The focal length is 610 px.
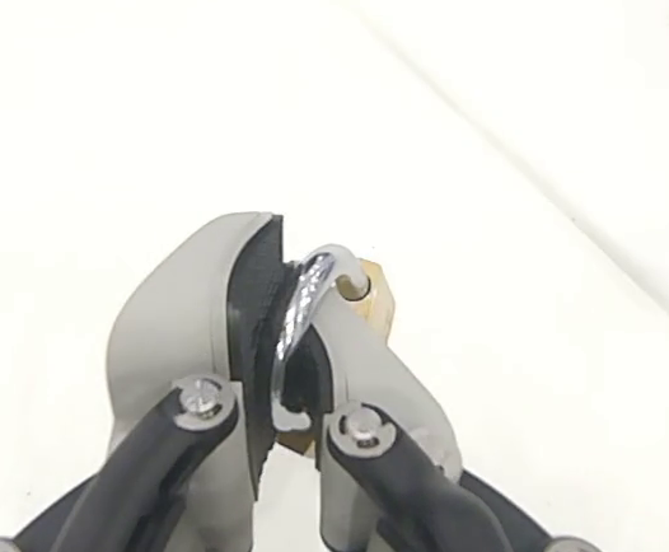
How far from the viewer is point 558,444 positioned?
7.83 inches

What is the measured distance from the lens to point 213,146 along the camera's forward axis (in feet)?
0.688

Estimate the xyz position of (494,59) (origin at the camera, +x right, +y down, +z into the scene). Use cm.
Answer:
(6.1, -8.4, 23.7)

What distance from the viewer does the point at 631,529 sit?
19.5 cm

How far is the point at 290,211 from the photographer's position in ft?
0.679

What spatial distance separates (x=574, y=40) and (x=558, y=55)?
0.035 ft

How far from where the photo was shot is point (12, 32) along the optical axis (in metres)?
0.211

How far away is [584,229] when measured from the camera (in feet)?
0.728

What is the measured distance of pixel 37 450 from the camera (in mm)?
173

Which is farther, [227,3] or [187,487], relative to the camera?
[227,3]

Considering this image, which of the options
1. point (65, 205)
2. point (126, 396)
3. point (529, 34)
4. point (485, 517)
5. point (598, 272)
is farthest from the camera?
point (529, 34)

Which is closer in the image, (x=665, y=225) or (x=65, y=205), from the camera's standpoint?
(x=65, y=205)

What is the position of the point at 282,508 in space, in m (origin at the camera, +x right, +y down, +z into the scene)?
(-0.015, 0.069, 0.180)

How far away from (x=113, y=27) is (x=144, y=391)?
6.72 inches

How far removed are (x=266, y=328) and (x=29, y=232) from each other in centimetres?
12.1

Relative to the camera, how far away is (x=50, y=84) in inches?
8.15

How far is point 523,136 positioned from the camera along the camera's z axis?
0.229 meters

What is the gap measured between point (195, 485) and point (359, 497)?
0.023 m

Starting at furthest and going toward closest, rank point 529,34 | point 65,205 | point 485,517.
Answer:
point 529,34, point 65,205, point 485,517

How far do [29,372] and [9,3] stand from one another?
0.138m

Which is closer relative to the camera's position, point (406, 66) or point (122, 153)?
point (122, 153)

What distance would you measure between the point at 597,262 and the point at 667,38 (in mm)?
107

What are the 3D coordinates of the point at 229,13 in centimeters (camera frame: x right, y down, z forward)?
(-4.0, -10.0, 22.7)
